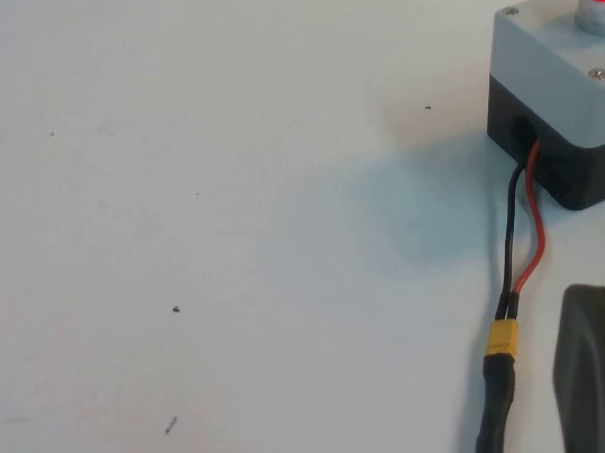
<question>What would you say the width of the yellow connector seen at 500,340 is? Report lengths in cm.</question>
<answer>Approximately 1.0 centimeters.</answer>
